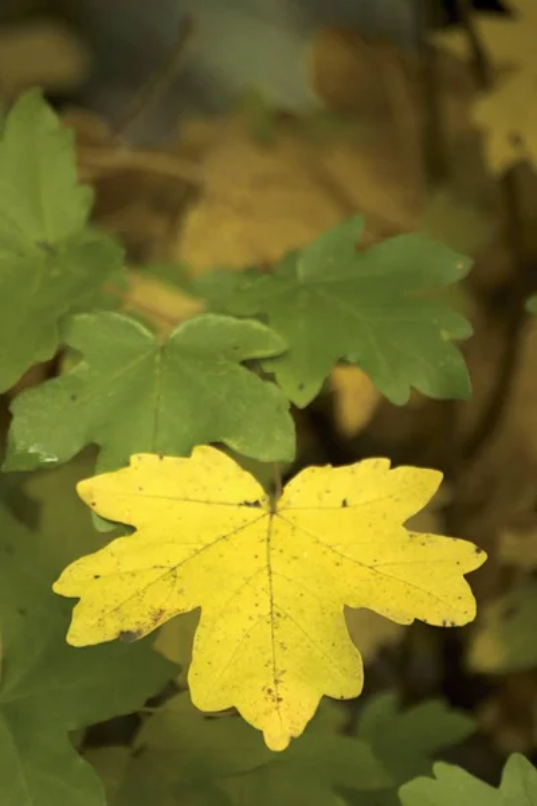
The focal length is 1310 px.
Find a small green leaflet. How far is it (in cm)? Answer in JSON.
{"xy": [363, 315], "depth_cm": 24.4}
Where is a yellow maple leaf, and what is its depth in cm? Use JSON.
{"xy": [263, 575], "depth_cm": 22.3}
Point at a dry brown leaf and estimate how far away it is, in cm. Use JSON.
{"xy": [286, 195], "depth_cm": 34.5}
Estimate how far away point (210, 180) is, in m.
0.344
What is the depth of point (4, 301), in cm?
24.3
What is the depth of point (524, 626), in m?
0.293
